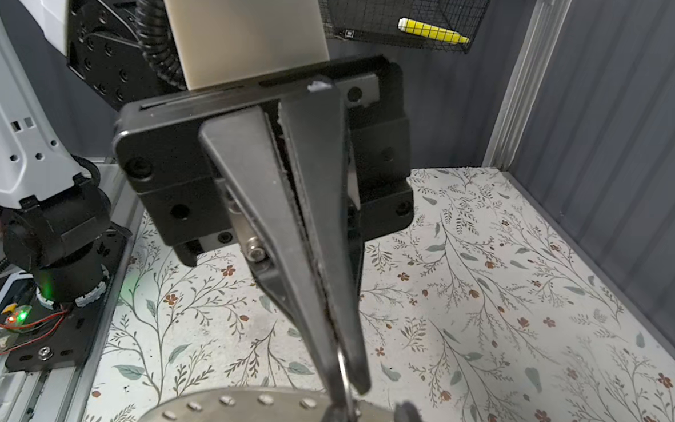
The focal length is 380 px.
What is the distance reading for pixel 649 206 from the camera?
552mm

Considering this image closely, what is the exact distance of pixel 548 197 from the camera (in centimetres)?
76.4

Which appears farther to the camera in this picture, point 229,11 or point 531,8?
point 531,8

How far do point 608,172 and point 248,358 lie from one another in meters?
0.633

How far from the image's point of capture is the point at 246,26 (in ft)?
0.428

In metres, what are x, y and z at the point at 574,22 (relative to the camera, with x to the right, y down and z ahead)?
(0.448, -0.333, 0.680)

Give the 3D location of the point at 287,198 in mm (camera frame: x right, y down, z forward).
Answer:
(-13, -3, 105)

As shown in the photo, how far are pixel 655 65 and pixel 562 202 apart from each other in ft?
0.898

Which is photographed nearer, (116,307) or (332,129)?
(332,129)

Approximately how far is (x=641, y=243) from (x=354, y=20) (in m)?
0.553

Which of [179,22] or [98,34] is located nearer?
[179,22]

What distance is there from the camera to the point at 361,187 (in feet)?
0.529

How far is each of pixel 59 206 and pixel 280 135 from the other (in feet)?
1.283

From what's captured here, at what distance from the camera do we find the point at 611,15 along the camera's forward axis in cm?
60.2

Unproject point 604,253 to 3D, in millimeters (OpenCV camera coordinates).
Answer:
(473, 70, 637)

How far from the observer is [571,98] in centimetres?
69.3

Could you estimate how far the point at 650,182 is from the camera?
0.550 metres

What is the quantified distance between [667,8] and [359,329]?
0.704 meters

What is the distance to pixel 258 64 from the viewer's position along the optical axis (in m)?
0.140

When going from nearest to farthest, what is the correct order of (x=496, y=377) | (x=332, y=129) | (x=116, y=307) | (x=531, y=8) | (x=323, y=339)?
1. (x=323, y=339)
2. (x=332, y=129)
3. (x=496, y=377)
4. (x=116, y=307)
5. (x=531, y=8)

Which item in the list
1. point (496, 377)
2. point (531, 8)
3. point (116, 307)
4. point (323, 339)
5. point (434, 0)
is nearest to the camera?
point (323, 339)

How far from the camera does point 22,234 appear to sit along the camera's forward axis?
1.345ft

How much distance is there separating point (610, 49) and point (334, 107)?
707mm
